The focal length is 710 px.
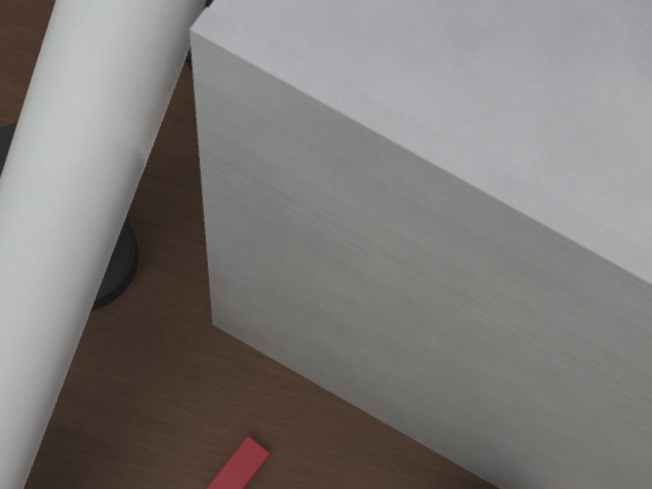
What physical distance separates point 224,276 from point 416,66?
0.268m

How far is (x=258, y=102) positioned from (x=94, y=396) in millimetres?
439

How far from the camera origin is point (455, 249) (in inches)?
10.44

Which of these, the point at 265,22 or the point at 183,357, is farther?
the point at 183,357

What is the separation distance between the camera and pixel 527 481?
545mm

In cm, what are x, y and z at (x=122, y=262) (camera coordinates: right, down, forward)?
(-17.5, 1.5, 61.0)

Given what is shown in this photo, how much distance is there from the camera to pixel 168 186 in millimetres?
675

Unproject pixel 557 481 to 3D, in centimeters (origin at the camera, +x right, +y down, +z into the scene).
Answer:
(16.2, 16.6, 49.6)

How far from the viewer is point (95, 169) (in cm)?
31.5

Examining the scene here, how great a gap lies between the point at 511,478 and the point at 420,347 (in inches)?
9.27

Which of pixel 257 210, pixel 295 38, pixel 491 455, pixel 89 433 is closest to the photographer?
pixel 295 38

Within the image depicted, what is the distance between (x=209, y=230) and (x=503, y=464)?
0.296 m

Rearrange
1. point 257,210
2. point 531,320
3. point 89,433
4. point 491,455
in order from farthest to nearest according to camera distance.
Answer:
1. point 89,433
2. point 491,455
3. point 257,210
4. point 531,320

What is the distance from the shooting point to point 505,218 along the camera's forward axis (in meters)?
0.228

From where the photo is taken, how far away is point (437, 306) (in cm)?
32.4

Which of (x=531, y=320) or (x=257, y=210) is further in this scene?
(x=257, y=210)

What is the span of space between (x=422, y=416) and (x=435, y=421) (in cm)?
1.2

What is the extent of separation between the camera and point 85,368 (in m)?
0.612

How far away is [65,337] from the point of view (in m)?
0.353

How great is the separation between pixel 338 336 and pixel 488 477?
24.4cm

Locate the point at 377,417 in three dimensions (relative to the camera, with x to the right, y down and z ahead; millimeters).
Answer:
(45, 152, 625)

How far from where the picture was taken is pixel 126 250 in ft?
2.015

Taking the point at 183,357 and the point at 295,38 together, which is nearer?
the point at 295,38
